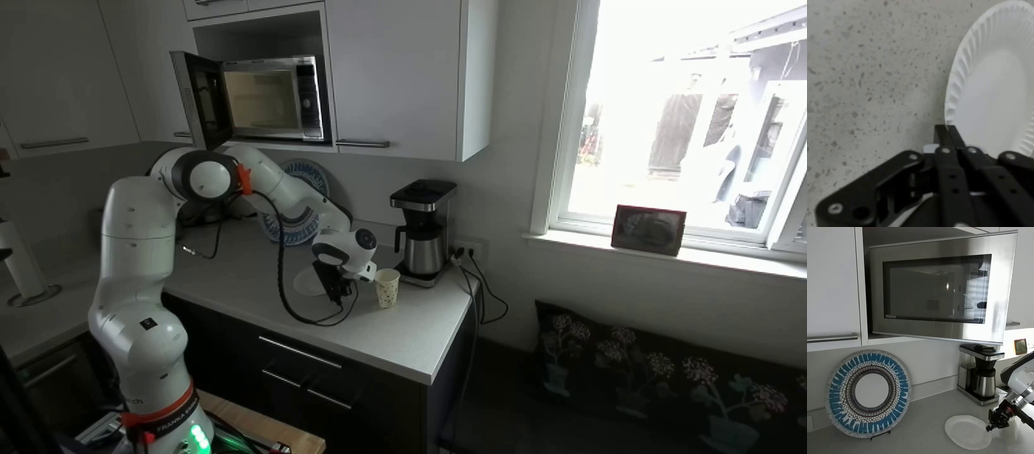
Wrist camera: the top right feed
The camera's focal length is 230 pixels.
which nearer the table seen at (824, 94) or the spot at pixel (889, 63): The table seen at (824, 94)
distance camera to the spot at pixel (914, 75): 152 mm
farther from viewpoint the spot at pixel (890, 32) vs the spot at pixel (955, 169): The spot at pixel (890, 32)
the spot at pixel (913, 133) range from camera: 164 mm
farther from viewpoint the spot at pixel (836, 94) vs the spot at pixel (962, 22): The spot at pixel (962, 22)
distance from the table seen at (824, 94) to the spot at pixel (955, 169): 72 mm
